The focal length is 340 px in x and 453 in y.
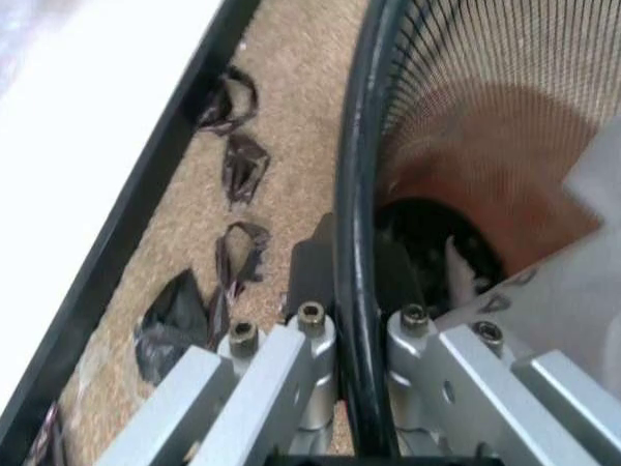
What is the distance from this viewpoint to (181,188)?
365 mm

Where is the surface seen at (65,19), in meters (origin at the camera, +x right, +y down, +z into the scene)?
(-0.146, -0.095, 0.198)

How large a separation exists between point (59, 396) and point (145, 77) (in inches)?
9.95

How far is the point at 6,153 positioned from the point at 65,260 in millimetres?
93

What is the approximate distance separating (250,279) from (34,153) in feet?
0.626

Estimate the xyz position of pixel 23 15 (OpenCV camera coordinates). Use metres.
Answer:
(-0.148, -0.084, 0.171)

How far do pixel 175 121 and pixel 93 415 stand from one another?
23.2 centimetres

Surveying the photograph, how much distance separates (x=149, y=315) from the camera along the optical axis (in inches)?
13.50

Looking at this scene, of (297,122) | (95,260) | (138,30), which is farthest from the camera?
(297,122)

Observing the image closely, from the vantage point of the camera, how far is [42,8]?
0.179m

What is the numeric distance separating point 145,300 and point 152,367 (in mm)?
51

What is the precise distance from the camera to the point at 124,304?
0.346 m

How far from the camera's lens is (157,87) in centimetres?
29.3

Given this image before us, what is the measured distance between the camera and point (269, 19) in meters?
0.400

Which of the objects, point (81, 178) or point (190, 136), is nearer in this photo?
point (81, 178)

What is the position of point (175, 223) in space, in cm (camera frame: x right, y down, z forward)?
(-14.5, -0.8, 35.9)

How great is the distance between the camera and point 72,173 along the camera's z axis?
25.1 centimetres

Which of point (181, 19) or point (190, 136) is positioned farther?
point (190, 136)

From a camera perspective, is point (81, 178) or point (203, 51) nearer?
point (81, 178)

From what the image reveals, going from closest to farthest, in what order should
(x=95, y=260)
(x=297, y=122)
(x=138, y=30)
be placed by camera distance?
(x=138, y=30) < (x=95, y=260) < (x=297, y=122)

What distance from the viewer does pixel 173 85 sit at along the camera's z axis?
12.11 inches

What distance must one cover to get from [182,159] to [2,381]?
0.211 m

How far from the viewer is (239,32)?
36.9cm
